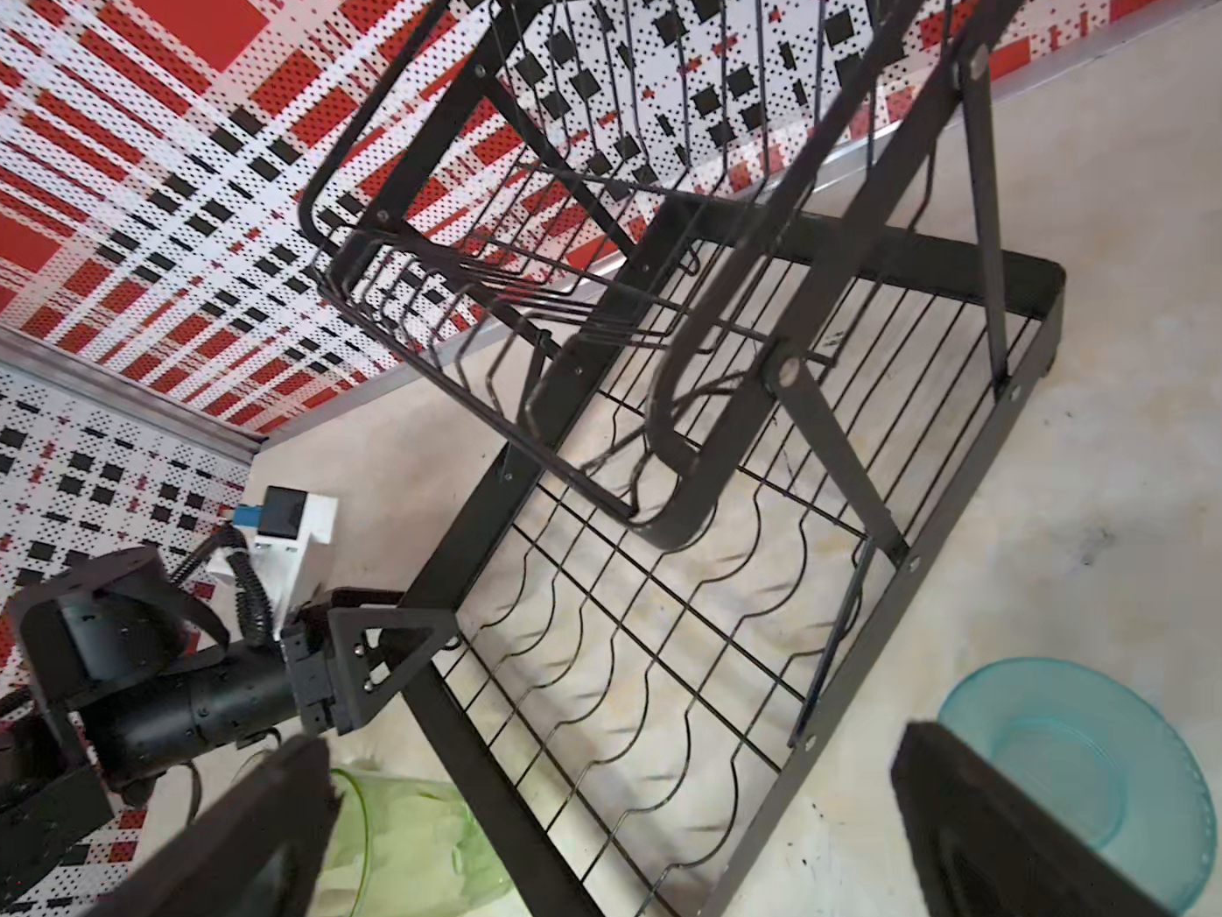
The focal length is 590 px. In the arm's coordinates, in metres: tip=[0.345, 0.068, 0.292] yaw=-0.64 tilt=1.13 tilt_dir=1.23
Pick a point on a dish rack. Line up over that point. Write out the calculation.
Dish rack: at (753, 390)
Spot straight below the gripper: (908, 825)
Offset right in the image ≈ 0.024 m (as if seen from straight overhead; perspective puts the point's pixel left of the landing spot)
Offset up in the image ≈ 0.084 m
Image right, in the arm's axes = (cos(yaw), sin(yaw)) = (cos(-0.64), sin(-0.64)) = (0.802, -0.597)
Image up, in the arm's axes = (-sin(yaw), cos(yaw)) = (0.597, 0.802)
Move = offset right * image right + offset up * image up = 0.024 * (0.802, -0.597) + 0.084 * (0.597, 0.802) = (0.069, 0.053) m
New position = tip + move = (0.345, 0.068) + (0.069, 0.053) = (0.414, 0.121) m
Length of the move = sqrt(0.069^2 + 0.053^2) = 0.087 m
Lined up already (within 0.02 m)? 0.087 >= 0.02, so no
